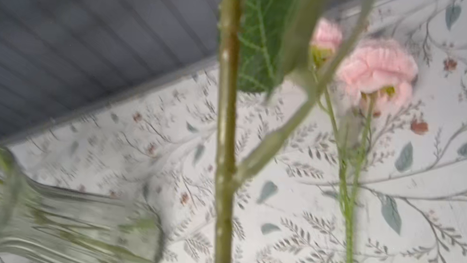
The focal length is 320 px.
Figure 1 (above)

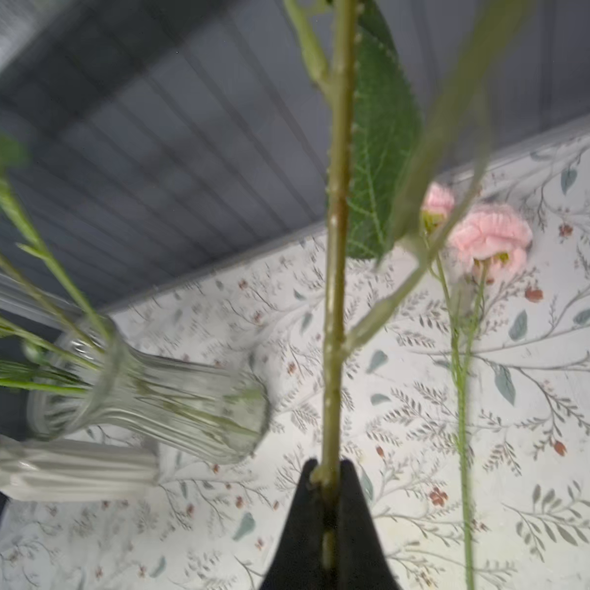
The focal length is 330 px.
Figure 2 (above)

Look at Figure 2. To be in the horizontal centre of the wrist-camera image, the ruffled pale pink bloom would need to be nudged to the left.
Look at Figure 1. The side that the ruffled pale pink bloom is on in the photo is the right.
